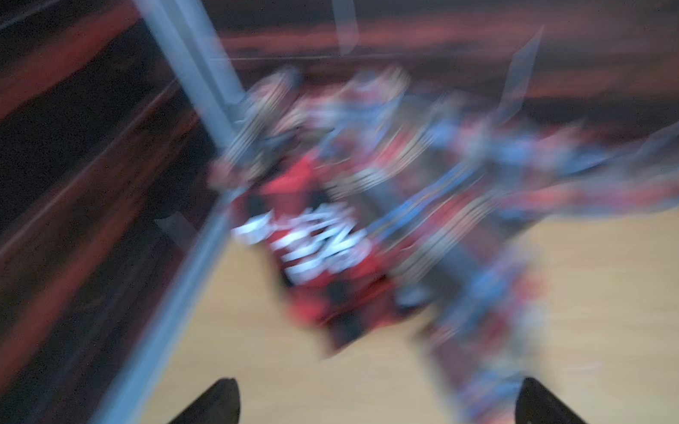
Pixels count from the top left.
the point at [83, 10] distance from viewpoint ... 34.7cm
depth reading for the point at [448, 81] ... 39.7cm
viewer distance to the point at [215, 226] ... 50.7cm
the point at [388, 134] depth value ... 35.9cm
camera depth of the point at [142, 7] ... 39.7cm
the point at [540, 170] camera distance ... 37.8cm
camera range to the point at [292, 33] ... 40.5cm
